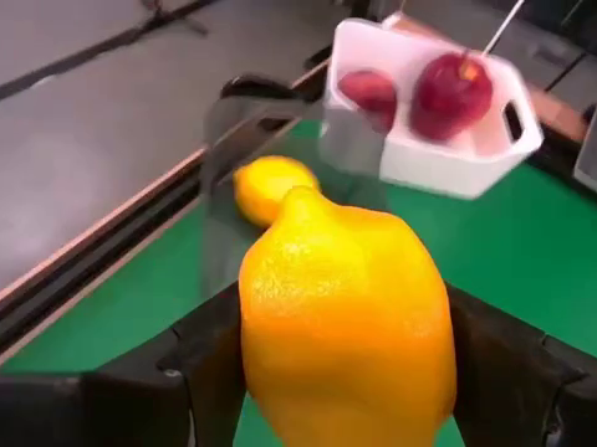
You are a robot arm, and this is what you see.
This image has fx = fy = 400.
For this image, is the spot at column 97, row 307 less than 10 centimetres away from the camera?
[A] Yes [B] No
[B]
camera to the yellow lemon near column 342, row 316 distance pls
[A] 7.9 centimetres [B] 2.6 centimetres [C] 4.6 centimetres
[A]
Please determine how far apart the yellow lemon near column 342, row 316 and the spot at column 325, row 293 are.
0.6 centimetres
